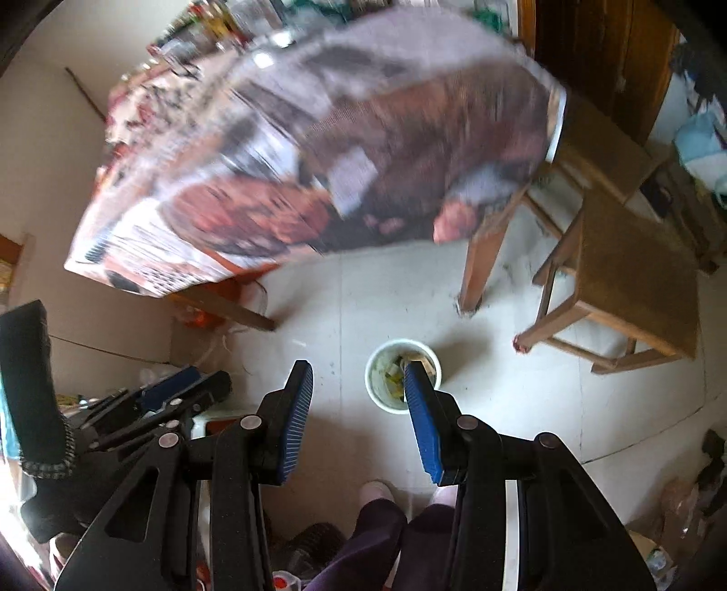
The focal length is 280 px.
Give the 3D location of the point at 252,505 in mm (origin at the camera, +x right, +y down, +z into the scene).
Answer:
(-24, 47, 48)

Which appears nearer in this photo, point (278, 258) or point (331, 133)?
point (331, 133)

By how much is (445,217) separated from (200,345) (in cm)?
107.2

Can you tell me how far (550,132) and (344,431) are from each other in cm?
84.2

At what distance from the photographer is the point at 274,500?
765mm

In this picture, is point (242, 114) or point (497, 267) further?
point (497, 267)

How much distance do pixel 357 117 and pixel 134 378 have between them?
1060mm

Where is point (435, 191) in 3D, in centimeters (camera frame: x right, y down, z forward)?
(7.2, -9.9, 23.3)

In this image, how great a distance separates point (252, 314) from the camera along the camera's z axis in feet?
2.744

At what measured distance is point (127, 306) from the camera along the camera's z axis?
0.785 m

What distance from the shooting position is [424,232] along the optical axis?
12.11 inches

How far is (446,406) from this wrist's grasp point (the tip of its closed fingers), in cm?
5.2

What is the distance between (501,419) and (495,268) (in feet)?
1.487

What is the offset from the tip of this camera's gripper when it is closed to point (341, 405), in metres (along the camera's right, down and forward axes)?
(-0.043, 0.280, 0.677)

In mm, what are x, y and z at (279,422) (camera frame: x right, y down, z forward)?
(-24, 38, 79)

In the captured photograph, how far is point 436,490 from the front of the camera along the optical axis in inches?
24.99

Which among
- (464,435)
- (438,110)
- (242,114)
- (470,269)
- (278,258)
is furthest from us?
(470,269)

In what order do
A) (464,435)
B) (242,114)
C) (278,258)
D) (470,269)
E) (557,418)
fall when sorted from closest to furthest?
(464,435) → (242,114) → (278,258) → (470,269) → (557,418)

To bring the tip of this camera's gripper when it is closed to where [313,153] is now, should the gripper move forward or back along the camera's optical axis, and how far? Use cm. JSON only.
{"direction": "forward", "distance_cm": 6.1}

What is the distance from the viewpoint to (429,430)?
7.9 cm

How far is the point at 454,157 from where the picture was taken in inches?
7.49

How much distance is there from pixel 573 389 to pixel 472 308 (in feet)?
1.361

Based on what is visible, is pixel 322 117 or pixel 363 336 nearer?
pixel 322 117

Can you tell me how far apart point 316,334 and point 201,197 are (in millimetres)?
703

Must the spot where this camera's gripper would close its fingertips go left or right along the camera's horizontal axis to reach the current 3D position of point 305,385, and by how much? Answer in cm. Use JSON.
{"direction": "left", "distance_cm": 2.1}

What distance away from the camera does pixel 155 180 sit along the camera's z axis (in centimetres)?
23.7

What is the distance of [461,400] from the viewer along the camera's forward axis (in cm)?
71.1
